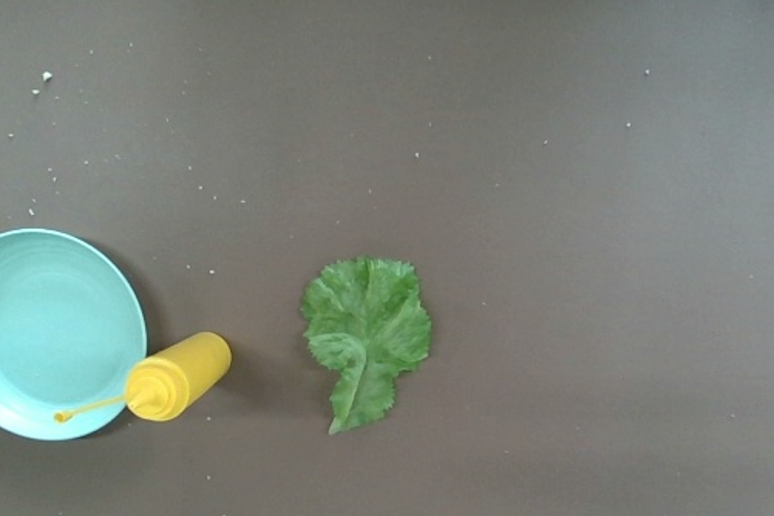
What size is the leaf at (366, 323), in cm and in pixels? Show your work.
True size ≈ 14.4 cm
Opposite edges: (350, 260), (389, 410)
Apparent size = √((389 − 350)² + (410 − 260)²) = 155 px
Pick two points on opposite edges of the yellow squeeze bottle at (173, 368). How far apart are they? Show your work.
True size ≈ 4.5 cm
Opposite edges: (164, 349), (191, 403)
Apparent size = √((191 − 164)² + (403 − 349)²) = 60 px
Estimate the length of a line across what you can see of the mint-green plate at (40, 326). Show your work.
True size ≈ 19.7 cm
Opposite edges: (2, 426), (78, 238)
Apparent size = √((78 − 2)² + (426 − 238)²) = 203 px
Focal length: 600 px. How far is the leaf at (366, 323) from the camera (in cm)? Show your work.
Distance = focal length × true size ÷ apparent size = 600 × 14.4 ÷ 155 = 55.7 cm
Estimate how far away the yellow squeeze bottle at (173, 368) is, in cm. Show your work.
Distance = focal length × true size ÷ apparent size = 600 × 4.5 ÷ 60 = 45.0 cm
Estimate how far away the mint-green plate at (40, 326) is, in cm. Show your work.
Distance = focal length × true size ÷ apparent size = 600 × 19.7 ÷ 203 = 58.2 cm
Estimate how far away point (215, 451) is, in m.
0.59
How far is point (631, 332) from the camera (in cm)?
55.1
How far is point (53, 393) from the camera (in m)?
0.58
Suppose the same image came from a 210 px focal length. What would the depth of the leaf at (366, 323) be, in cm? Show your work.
Distance = focal length × true size ÷ apparent size = 210 × 14.4 ÷ 155 = 19.5 cm
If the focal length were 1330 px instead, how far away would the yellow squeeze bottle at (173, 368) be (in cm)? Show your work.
Distance = focal length × true size ÷ apparent size = 1330 × 4.5 ÷ 60 = 99.8 cm
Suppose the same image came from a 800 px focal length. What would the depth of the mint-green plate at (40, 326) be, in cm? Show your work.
Distance = focal length × true size ÷ apparent size = 800 × 19.7 ÷ 203 = 77.6 cm
